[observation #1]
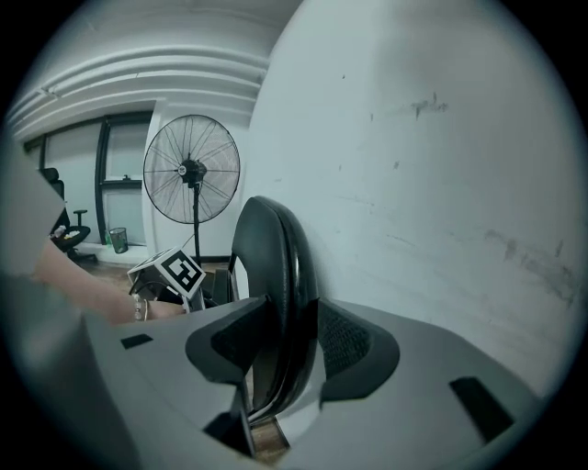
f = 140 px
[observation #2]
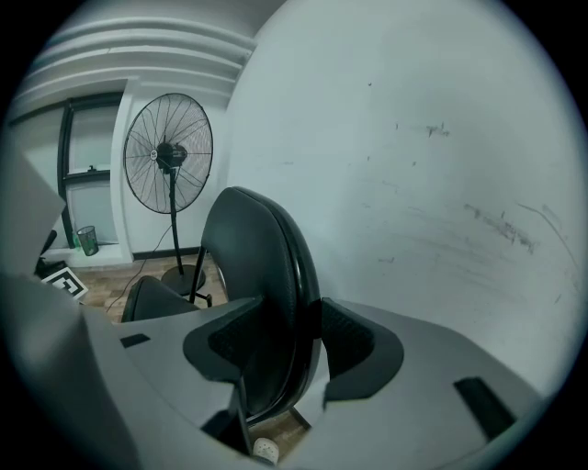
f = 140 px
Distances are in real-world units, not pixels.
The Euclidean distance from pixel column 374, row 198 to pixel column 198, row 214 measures 61 inches.
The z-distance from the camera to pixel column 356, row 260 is 8 inches.
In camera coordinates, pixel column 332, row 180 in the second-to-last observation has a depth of 6 inches.
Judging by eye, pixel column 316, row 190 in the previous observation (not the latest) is 7 inches from the camera.
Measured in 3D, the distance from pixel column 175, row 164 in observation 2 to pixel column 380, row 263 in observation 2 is 44 inches.
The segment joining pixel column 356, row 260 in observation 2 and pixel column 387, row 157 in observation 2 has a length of 6 inches.
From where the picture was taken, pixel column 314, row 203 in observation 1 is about 7 inches away.
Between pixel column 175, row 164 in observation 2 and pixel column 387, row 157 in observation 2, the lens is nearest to pixel column 387, row 157 in observation 2.
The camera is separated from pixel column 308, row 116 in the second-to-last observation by 8 inches.
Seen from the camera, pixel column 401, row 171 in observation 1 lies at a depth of 3 inches.
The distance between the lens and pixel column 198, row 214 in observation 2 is 50 inches.
